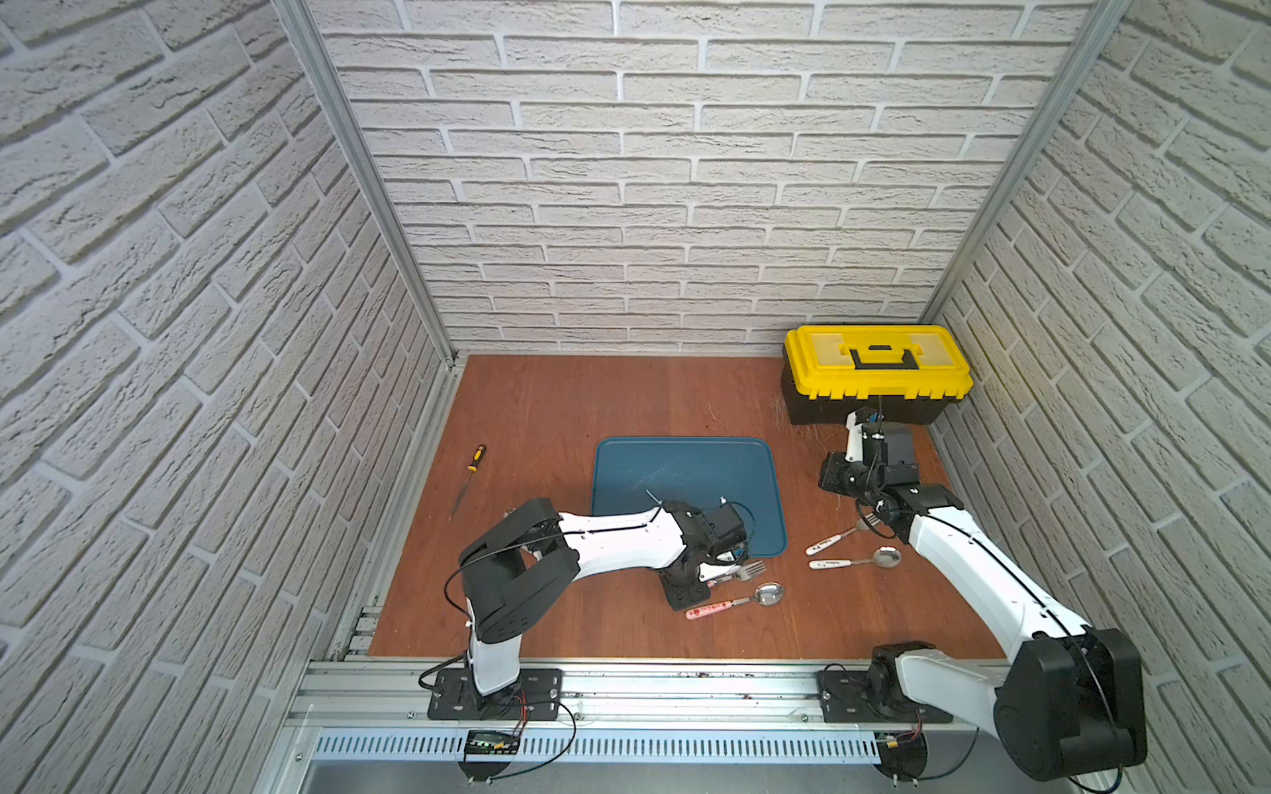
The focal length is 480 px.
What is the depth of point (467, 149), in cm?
87.2
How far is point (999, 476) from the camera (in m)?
0.932
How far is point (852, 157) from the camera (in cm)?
88.4
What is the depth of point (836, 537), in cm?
91.9
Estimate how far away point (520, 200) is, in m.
0.949
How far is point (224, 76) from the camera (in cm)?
60.2
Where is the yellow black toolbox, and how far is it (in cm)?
(830, 373), 97.2 cm
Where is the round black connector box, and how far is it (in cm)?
(908, 752), 72.2 cm
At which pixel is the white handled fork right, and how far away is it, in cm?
(811, 550), 90.2 cm
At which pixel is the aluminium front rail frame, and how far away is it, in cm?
(623, 728), 73.4 cm
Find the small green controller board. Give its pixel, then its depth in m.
(478, 741), 0.737 m
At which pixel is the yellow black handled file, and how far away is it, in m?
(478, 456), 1.031 m
